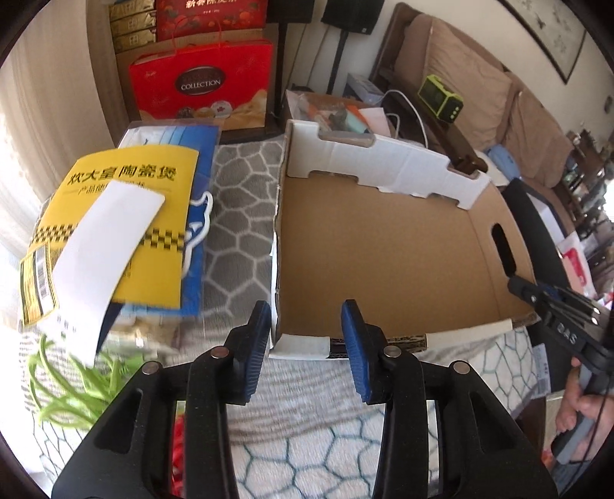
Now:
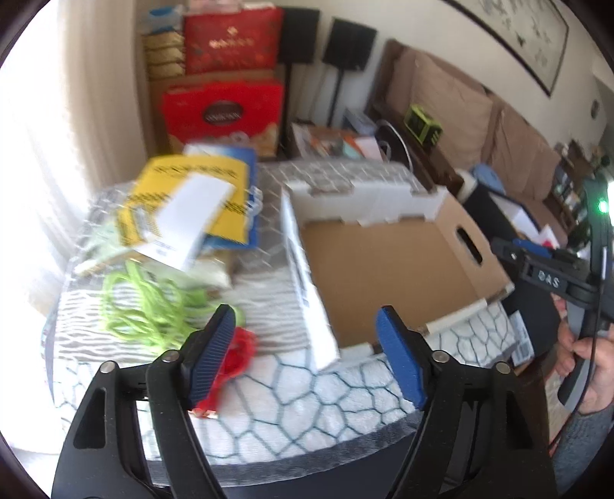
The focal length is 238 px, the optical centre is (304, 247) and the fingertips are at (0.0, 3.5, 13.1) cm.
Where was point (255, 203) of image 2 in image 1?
[201, 223]
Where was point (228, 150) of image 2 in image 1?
[178, 131]
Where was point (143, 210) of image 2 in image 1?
[45, 257]
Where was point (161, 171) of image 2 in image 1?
[77, 183]
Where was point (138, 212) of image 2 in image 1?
[40, 261]
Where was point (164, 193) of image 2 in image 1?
[69, 224]
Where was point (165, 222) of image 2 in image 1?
[63, 280]
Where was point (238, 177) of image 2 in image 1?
[179, 179]
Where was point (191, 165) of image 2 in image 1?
[116, 167]
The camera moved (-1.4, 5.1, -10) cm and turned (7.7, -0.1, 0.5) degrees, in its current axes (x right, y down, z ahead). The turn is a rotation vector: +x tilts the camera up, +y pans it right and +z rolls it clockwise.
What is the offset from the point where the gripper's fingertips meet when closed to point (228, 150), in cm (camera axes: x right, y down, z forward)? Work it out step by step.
In image 1: (178, 131)
Lens distortion: too large to triangulate
Estimated depth ~ 28.7 cm
Right of the camera ~ -10.3 cm
Down from the camera ~ -13.0 cm
From the fingertips = (right, down, depth) - fingertips = (-10.3, -13.0, 28.7) - (0.0, 3.5, 13.1) = (-10.3, -16.5, 15.6) cm
Is that point where the fingertips would close? no
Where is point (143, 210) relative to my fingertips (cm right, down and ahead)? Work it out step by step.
In image 1: (45, 257)
Lens distortion: too large to triangulate
Estimated depth ~ 17.5 cm
Right of the camera ~ -14.4 cm
Down from the camera ~ -3.4 cm
From the fingertips = (right, down, depth) - fingertips = (-14.4, -3.4, 17.5) - (0.0, 3.5, 13.1) = (-14.4, -6.9, 4.4) cm
Is that point where the fingertips would close? no
